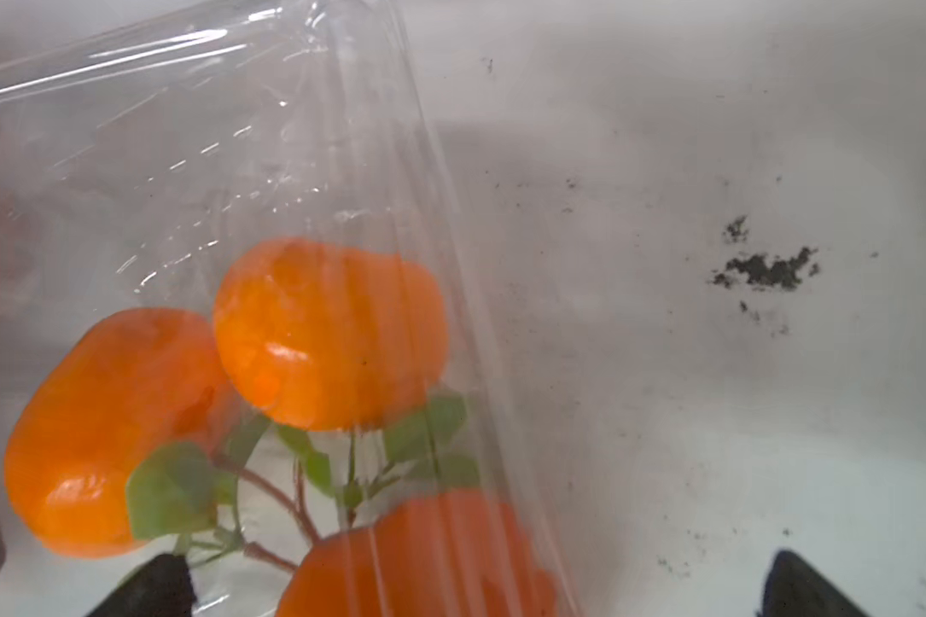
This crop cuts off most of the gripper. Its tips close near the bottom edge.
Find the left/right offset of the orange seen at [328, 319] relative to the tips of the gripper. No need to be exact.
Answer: left: 4 centimeters
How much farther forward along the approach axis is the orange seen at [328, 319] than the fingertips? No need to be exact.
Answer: 6 centimeters
